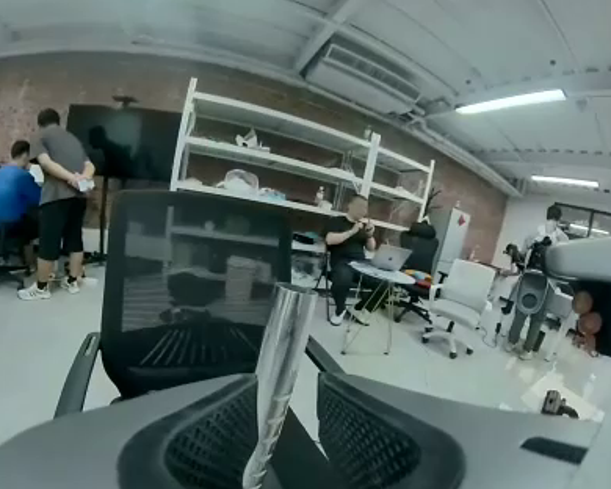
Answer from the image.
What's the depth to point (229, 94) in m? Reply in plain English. Its depth is about 2.66 m.
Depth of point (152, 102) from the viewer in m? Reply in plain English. I'd say 2.32 m.
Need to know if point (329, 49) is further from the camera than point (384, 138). no
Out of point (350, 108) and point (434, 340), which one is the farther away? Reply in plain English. Point (350, 108), I'd say.
